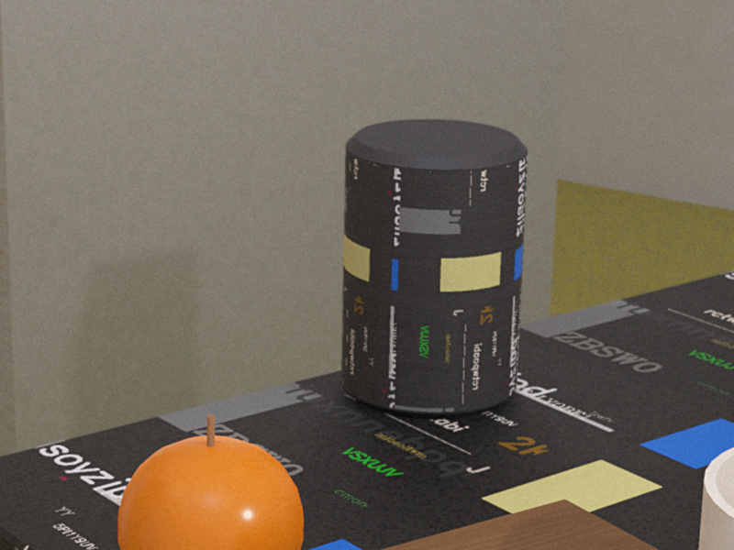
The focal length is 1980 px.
> Which is closer: the can at pixel (432, 267), the surface at (429, 544)? Answer in JSON.
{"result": "surface at (429, 544)"}
> Report the depth value at the surface at (458, 315). (Unit: cm) Answer in JSON.
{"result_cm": 79}
> Which lies at a shorter distance from the camera: the surface at (395, 65) or the surface at (582, 182)? Answer in JSON.
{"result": "surface at (395, 65)"}
